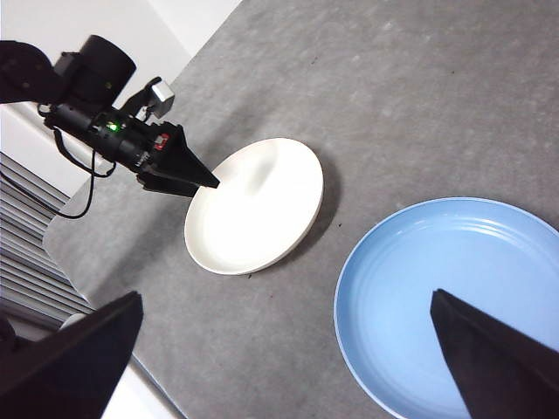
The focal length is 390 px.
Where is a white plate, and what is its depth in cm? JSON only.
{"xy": [243, 224], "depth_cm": 50.3}
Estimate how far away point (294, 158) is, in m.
0.51
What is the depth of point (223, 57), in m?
0.78
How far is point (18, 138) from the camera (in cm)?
115.9
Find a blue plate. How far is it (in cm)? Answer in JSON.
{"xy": [484, 250], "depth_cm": 34.9}
